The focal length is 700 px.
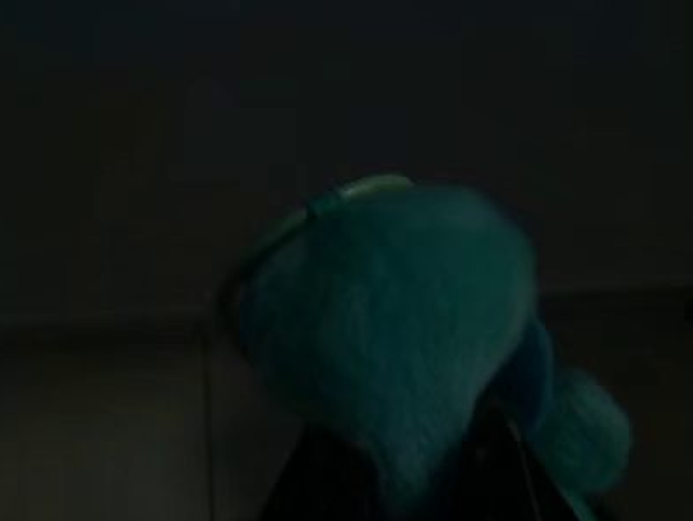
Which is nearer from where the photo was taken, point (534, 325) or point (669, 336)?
point (534, 325)

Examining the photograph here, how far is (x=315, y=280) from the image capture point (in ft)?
0.292

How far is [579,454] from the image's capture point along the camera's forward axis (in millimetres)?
91

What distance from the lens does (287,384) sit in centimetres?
8.6

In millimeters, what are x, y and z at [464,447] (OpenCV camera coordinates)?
(14, 22, 81)

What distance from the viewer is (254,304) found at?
3.62 inches

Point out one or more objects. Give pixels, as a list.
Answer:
- teal fluffy keyring toy (393, 320)

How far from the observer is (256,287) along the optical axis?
0.093 metres

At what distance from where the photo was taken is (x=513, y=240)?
0.321ft

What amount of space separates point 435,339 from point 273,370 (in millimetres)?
21

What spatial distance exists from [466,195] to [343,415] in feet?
0.122

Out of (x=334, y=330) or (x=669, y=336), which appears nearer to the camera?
(x=334, y=330)

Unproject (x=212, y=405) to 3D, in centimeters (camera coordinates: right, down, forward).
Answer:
(-13.2, 14.3, 68.0)

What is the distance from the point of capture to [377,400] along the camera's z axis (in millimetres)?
82

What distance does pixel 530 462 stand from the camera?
0.249ft
